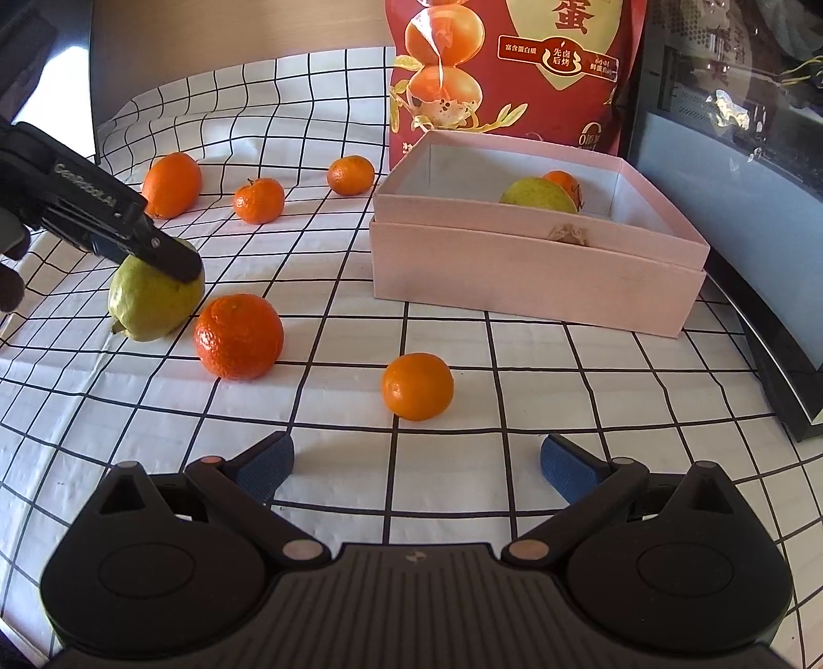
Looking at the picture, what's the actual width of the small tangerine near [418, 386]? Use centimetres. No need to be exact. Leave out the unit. 3
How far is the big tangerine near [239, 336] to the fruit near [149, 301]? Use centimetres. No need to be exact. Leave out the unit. 7
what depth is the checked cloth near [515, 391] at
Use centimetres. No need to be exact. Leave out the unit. 18
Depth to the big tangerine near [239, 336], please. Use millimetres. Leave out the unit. 165
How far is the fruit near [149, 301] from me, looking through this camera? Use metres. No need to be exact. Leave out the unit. 0.18
